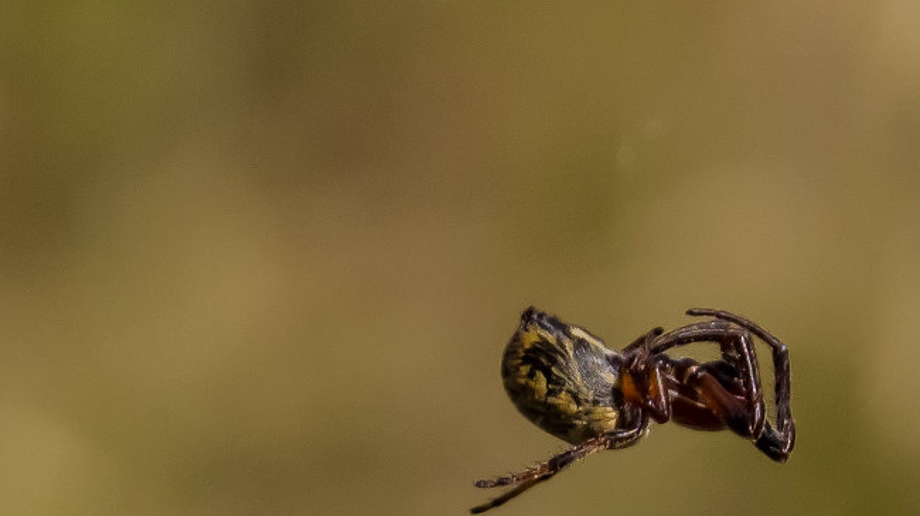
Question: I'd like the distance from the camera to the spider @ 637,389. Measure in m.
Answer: 0.058 metres.

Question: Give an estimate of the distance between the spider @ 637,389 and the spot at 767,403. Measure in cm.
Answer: 0.5 centimetres.

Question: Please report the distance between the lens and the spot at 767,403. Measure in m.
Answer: 0.059 metres.

